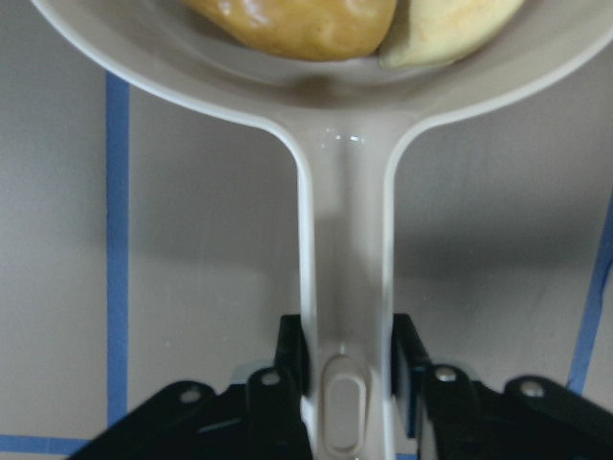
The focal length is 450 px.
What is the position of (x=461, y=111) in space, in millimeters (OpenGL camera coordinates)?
(43, 35, -132)

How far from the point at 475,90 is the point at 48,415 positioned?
24.4cm

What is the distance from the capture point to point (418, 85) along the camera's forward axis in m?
0.178

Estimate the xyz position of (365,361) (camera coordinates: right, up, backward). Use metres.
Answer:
(0.017, -0.044, -0.149)

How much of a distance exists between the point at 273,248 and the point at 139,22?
10.8cm

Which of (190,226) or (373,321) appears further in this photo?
(190,226)

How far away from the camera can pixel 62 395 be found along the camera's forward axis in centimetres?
22.2

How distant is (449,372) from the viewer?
4.36 inches

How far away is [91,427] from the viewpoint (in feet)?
0.742

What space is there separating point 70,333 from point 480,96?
8.13 inches

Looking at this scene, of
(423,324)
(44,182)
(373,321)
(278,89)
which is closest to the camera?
(373,321)

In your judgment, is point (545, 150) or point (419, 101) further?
point (545, 150)

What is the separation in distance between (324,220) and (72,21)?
0.096 metres

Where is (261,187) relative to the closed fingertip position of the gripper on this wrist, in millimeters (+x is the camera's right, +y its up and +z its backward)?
(-36, 58, -47)

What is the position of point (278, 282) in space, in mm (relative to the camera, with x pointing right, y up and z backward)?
(-18, -26, -216)

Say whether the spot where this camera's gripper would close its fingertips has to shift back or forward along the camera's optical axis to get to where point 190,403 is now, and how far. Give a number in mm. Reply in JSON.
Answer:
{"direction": "back", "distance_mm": 59}

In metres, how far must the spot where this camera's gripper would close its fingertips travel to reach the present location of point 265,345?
0.075

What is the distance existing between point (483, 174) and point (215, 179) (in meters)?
0.124

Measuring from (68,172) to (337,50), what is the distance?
0.133m

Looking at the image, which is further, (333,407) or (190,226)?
(190,226)

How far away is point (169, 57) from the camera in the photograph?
162 millimetres

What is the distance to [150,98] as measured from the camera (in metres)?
0.196

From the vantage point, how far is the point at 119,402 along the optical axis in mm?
224

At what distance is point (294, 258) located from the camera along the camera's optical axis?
214 millimetres

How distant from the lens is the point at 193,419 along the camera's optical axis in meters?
0.099

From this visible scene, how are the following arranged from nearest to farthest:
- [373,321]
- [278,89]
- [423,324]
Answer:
[373,321] < [278,89] < [423,324]

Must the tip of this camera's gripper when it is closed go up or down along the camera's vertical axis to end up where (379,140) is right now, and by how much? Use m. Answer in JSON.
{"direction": "up", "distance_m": 0.067}
